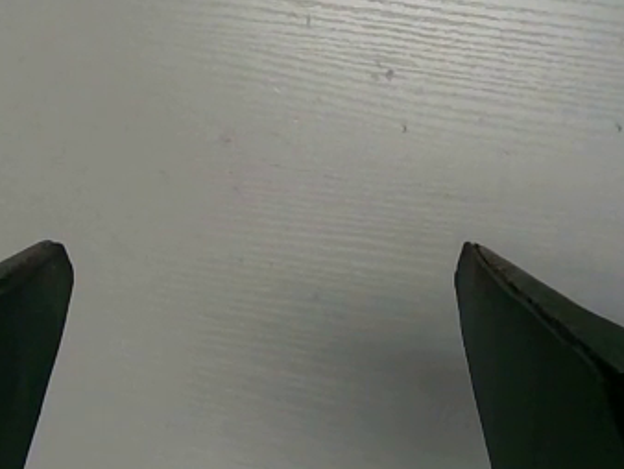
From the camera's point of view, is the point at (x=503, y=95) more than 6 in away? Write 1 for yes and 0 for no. 1
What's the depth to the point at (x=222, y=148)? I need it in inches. 12.2 in from the camera.
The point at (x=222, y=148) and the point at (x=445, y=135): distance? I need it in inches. About 3.7 in, straight-line.
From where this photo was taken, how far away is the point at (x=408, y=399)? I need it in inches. 12.1 in from the camera.
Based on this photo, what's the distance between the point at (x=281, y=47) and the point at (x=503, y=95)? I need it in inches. ~3.6 in
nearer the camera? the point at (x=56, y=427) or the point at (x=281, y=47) Should be the point at (x=281, y=47).
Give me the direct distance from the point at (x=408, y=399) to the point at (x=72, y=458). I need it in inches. 6.5 in or so.
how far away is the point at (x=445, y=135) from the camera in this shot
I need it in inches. It's roughly 11.4 in from the lens.
